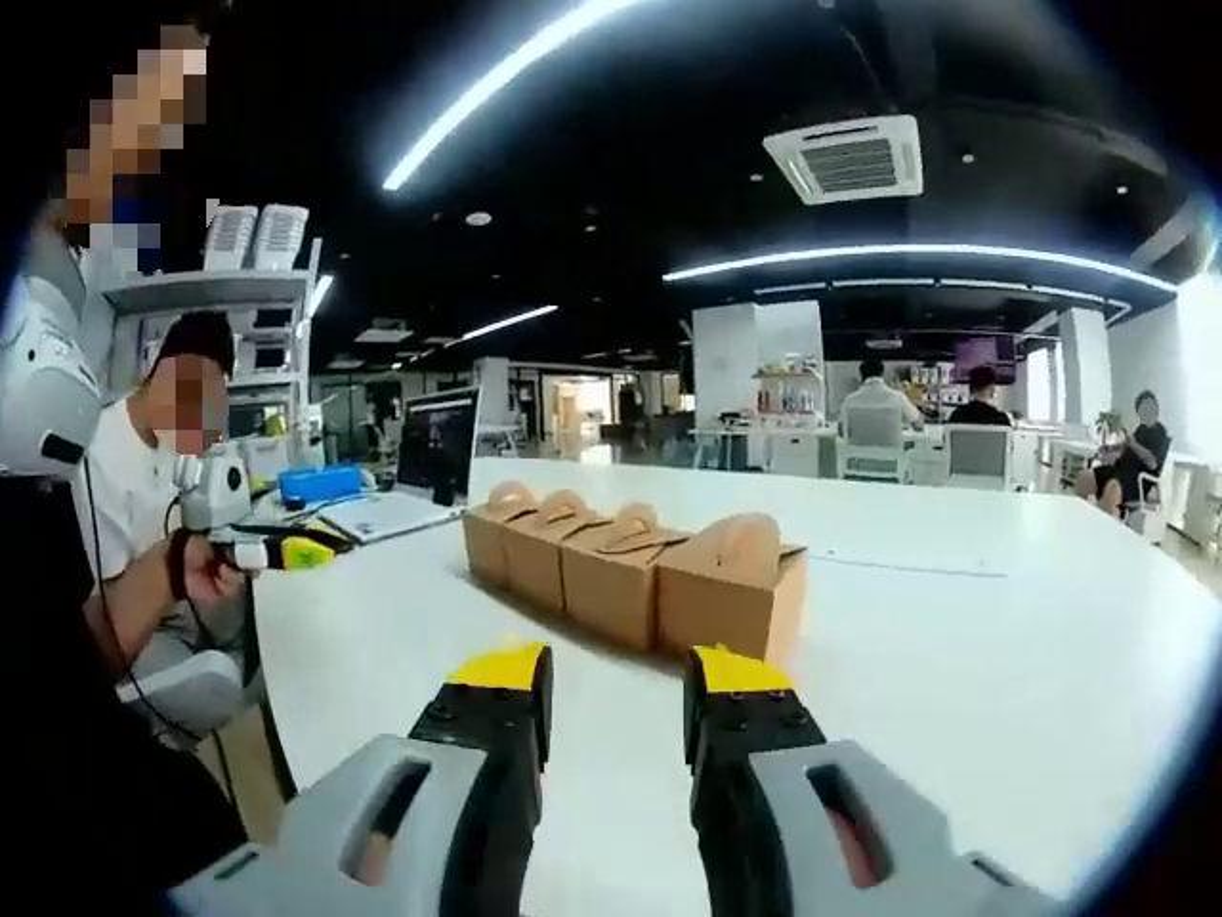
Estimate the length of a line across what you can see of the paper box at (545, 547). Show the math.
True size ≈ 12.7 cm
Opposite edges: (521, 596), (572, 493)
Size in the image = √((572 − 521)² + (596 − 493)²) = 115 px
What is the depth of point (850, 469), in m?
2.458
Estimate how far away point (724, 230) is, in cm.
304.7
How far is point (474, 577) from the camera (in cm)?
47.4
